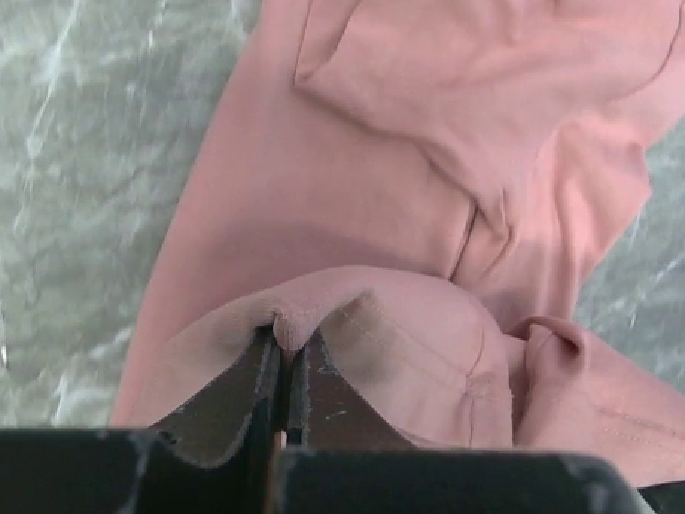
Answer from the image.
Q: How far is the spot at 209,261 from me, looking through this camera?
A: Roughly 222 mm.
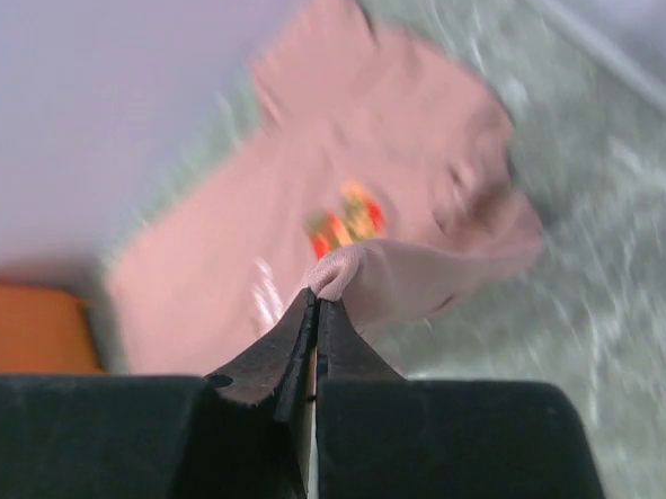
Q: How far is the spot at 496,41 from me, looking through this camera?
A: Roughly 420 mm.
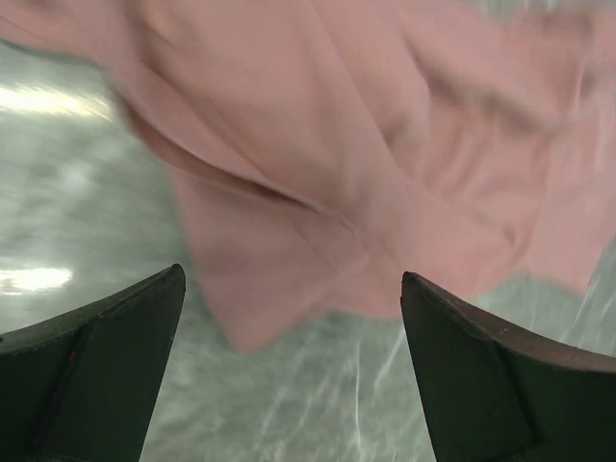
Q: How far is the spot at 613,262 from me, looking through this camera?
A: Roughly 422 mm.
